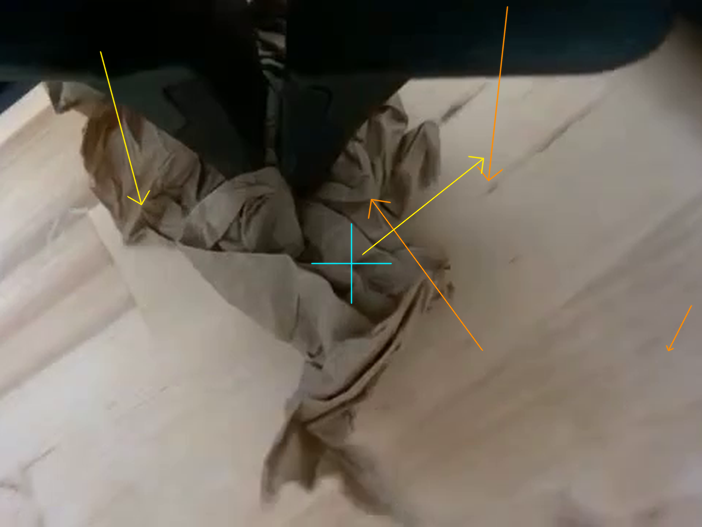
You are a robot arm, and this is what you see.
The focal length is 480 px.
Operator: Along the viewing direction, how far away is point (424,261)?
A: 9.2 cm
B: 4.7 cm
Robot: A
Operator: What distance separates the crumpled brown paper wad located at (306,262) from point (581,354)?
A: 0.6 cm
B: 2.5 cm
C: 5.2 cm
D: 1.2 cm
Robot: C
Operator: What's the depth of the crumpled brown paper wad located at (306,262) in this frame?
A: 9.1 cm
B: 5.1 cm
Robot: A
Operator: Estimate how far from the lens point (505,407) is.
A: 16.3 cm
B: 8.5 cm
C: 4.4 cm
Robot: B
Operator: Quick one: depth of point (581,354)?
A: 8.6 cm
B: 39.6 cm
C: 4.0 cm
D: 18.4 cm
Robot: A
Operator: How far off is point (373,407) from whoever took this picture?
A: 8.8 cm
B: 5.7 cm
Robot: A
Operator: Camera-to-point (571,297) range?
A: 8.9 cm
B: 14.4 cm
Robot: A
